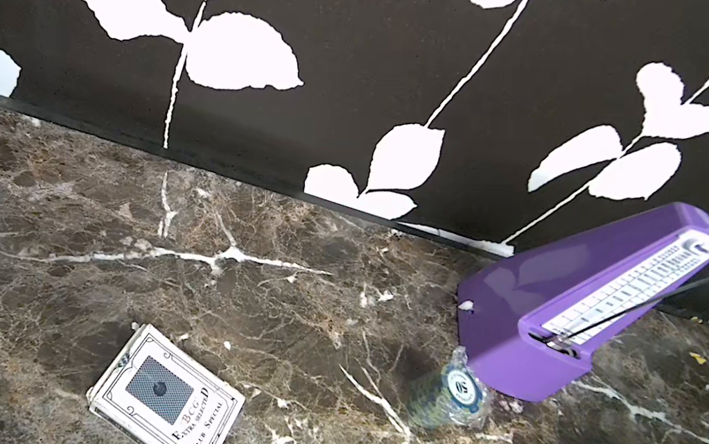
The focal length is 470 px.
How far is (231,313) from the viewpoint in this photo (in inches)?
14.97

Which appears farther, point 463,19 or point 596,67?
point 596,67

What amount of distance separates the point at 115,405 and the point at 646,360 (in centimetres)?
63.4

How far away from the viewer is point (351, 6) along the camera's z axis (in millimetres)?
396

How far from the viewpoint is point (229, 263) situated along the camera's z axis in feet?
1.337

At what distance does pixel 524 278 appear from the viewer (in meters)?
0.491

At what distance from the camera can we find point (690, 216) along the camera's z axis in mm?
412

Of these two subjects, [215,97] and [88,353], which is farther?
[215,97]

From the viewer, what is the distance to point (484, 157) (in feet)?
1.777

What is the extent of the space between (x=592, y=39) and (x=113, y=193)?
16.56 inches

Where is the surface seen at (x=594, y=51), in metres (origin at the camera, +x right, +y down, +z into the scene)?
(0.190, -0.131, 0.464)

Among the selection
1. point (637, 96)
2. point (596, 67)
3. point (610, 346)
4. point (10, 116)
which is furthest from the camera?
point (610, 346)

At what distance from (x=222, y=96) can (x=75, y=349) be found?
0.254m

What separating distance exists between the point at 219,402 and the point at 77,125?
0.280 metres

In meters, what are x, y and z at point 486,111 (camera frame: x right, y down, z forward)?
(0.116, -0.096, 0.496)

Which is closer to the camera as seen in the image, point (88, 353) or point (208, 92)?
point (88, 353)

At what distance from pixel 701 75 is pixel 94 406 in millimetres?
557

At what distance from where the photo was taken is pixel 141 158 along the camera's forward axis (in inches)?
16.41

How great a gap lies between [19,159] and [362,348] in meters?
0.343

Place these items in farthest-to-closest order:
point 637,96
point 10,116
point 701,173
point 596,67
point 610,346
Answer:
point 610,346 > point 701,173 > point 637,96 > point 596,67 > point 10,116

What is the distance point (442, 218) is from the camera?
24.02 inches

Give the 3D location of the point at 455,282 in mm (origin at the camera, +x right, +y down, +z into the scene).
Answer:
(103, 65, 560)

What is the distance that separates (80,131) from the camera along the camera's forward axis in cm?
39.8
